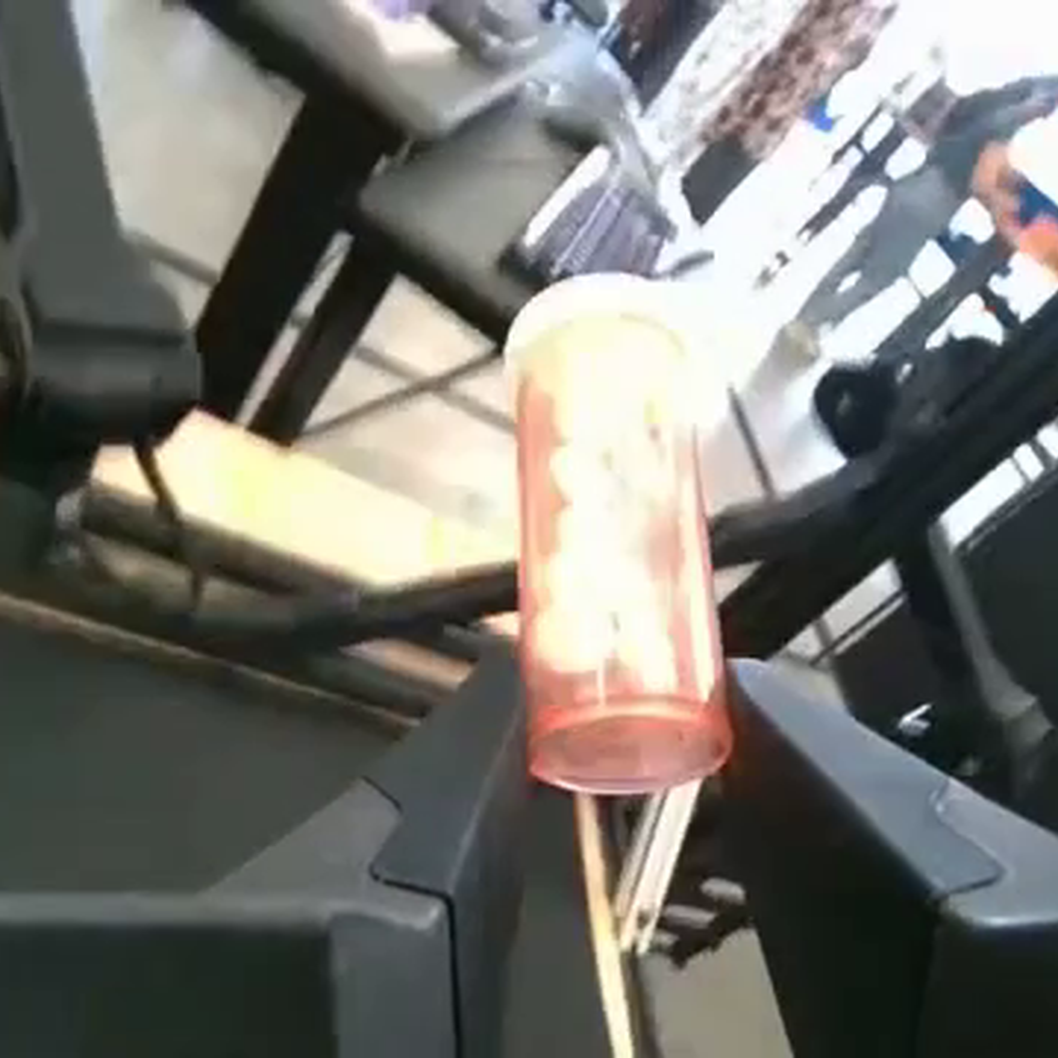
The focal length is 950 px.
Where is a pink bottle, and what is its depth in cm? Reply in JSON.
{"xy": [621, 645], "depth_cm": 10.2}
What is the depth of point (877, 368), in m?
0.514
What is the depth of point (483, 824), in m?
0.068
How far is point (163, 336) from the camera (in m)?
0.401
